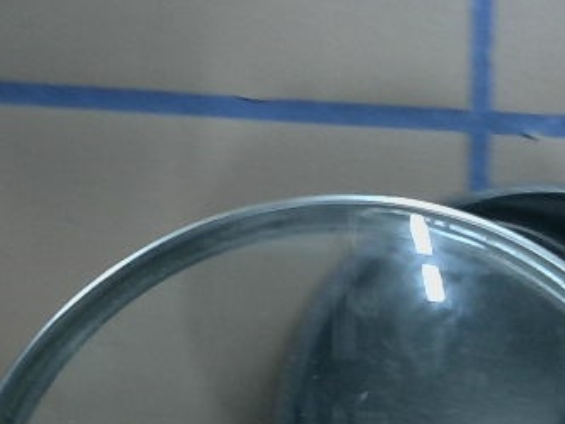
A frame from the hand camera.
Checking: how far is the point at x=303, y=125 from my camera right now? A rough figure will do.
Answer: About 13 inches.
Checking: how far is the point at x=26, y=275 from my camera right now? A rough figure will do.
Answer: About 13 inches.
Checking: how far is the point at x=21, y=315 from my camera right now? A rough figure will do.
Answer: About 13 inches.
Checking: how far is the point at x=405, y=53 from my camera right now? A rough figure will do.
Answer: About 13 inches.
